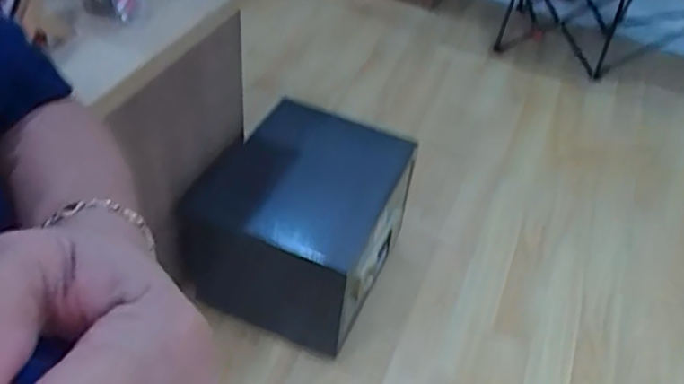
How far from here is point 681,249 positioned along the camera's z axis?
151.3cm

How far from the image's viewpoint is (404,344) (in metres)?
1.488

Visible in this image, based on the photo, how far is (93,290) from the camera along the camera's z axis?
0.166 metres

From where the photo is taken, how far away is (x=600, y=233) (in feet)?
5.479

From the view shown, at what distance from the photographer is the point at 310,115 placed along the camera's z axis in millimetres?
1432

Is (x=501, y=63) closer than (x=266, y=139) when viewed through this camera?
No

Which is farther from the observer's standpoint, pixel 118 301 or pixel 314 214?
pixel 314 214

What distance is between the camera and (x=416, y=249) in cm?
179.7

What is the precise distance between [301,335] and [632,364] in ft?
2.500

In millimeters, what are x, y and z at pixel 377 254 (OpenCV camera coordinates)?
(77, 135, 1364)

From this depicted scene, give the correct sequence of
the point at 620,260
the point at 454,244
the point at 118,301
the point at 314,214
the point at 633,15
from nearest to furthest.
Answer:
the point at 118,301
the point at 314,214
the point at 620,260
the point at 454,244
the point at 633,15

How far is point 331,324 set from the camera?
4.265ft

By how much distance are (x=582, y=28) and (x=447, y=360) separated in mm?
1474

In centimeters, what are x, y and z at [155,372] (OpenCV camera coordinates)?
(-4.6, 4.4, 15.5)

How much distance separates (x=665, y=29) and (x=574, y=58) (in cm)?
63.0

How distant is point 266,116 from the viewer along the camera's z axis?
4.852ft

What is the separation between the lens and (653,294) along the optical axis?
4.913ft

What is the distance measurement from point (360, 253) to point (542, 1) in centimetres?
143.4

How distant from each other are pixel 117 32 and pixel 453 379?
0.994 m

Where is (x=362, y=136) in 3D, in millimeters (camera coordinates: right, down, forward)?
(45, -122, 1393)

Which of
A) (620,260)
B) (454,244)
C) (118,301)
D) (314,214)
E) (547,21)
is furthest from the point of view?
(547,21)

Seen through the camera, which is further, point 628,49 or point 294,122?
point 628,49

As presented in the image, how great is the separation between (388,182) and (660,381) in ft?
2.480
